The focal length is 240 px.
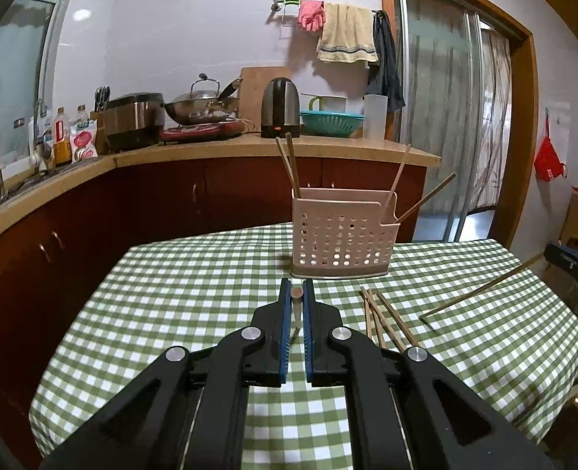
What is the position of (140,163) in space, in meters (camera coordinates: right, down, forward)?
(-0.499, -0.233, 0.673)

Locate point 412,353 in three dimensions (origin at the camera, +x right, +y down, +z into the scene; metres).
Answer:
(0.038, 0.038, 0.063)

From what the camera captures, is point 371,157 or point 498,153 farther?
point 498,153

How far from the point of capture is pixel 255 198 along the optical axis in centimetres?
75.1

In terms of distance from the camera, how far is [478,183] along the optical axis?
155.1 centimetres

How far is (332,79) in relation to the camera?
104.6cm

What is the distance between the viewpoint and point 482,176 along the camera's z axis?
1525 mm

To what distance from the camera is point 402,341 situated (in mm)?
288

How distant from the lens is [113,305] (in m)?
0.324

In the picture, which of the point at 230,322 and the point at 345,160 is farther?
the point at 345,160

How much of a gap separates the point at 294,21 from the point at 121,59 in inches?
41.60

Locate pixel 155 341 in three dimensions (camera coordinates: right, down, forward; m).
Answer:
(-0.187, 0.150, 0.276)

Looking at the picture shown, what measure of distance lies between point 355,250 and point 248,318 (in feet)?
0.671

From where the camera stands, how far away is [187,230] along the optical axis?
31.48 inches

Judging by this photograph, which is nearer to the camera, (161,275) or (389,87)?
(161,275)

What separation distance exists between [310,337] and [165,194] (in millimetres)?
804

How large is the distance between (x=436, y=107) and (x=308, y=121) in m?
1.119

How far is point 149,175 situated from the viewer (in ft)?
2.310

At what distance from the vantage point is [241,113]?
1.080 meters

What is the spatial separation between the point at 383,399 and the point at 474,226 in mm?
2453

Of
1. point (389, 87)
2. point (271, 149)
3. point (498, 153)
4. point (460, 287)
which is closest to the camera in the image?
point (460, 287)

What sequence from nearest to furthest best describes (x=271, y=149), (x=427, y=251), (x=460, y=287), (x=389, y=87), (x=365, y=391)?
1. (x=365, y=391)
2. (x=460, y=287)
3. (x=427, y=251)
4. (x=271, y=149)
5. (x=389, y=87)

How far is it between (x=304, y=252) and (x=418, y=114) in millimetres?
1539
